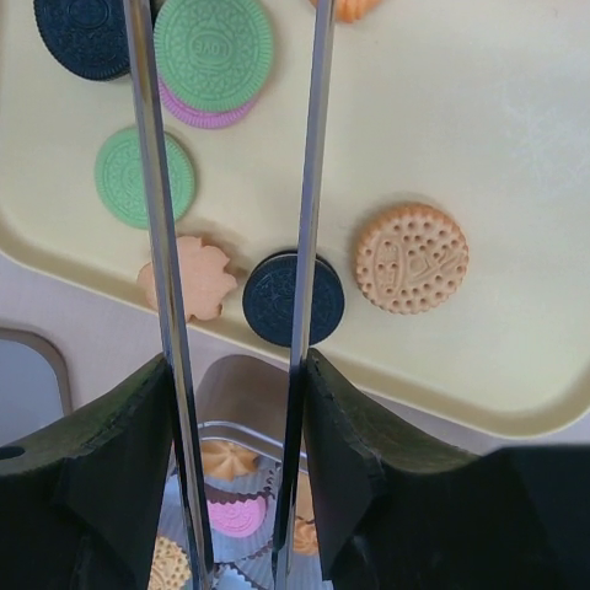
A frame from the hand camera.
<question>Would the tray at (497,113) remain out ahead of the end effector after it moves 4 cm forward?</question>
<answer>yes</answer>
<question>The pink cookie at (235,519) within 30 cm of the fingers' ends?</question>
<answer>yes</answer>
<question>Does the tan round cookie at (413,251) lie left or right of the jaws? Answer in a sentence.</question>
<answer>I'd say right.</answer>
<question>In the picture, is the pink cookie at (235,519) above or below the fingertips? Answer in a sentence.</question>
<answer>In the picture, the pink cookie at (235,519) is below the fingertips.</answer>
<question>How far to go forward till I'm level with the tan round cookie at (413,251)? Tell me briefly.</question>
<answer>Roughly 6.6 cm.</answer>
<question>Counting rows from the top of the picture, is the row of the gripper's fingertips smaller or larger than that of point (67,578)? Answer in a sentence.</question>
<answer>The row number is smaller for the gripper's fingertips.</answer>
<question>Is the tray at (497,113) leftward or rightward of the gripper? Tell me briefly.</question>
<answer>Right for the tray at (497,113).</answer>
